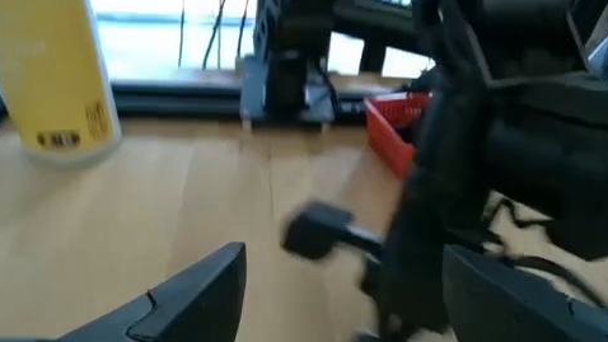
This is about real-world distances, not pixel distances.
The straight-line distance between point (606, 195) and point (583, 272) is 28.3 cm.
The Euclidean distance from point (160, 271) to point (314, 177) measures 20.6 cm.
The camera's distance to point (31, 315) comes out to 31.4 cm.
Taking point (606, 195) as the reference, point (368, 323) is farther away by 15.7 cm.
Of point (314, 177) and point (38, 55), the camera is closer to point (38, 55).
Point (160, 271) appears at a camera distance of 36.0 cm.
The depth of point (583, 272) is 40.5 cm.
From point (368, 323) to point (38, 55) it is 38.1 cm.
